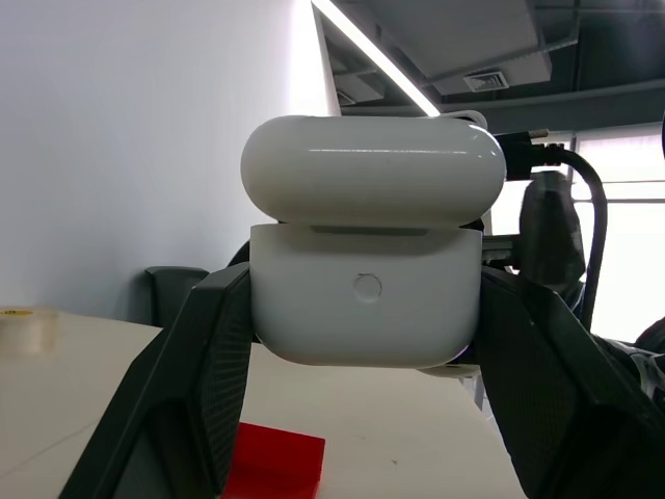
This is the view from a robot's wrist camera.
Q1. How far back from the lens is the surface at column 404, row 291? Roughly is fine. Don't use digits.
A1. eighty-five millimetres

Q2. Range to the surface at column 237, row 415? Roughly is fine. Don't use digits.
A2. seventy-nine millimetres

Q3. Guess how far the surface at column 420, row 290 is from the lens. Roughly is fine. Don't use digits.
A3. eighty-four millimetres

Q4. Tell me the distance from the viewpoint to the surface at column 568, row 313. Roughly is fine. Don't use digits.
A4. sixty-nine millimetres

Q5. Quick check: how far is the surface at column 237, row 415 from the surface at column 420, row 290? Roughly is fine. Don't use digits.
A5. forty-four millimetres

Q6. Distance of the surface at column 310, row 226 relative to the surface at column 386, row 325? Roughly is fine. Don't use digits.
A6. twenty-six millimetres

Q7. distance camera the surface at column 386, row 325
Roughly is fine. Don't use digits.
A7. eighty-five millimetres

